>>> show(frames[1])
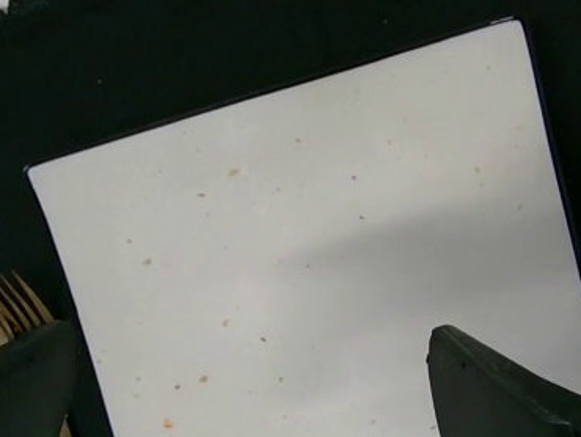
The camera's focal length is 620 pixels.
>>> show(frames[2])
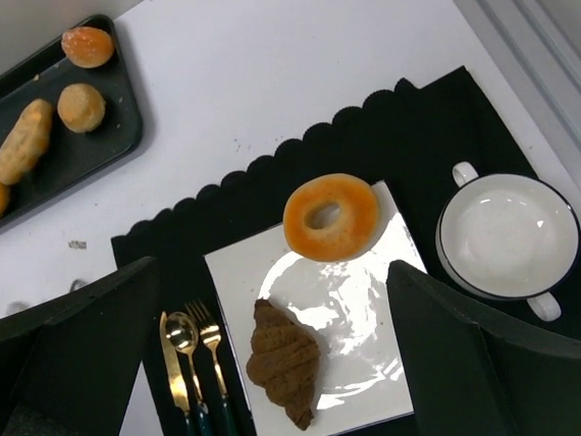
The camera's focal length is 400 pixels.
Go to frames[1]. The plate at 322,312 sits 0.264 meters from the camera.
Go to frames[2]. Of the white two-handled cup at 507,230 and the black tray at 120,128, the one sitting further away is the black tray.
